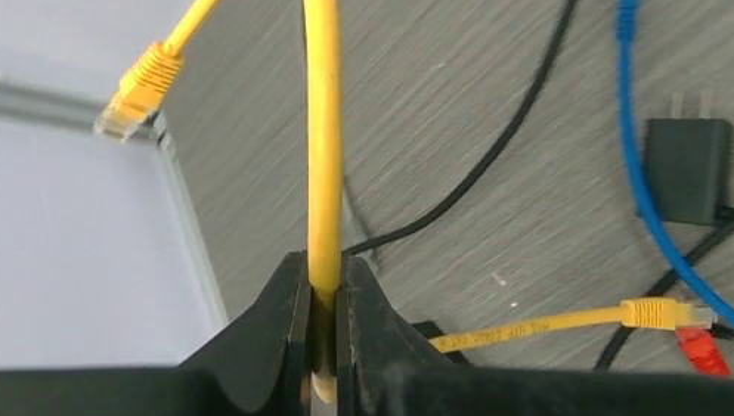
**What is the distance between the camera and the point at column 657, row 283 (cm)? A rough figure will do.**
About 32 cm.

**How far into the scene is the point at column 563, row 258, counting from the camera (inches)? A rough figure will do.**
The point at column 563, row 258 sits about 14 in away.

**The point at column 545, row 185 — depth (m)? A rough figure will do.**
About 0.37 m.

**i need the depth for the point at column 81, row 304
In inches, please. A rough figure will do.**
I'd estimate 21 in.

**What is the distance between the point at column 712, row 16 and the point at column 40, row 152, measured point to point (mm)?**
Just about 558 mm.

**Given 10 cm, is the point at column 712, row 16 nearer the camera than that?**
nope

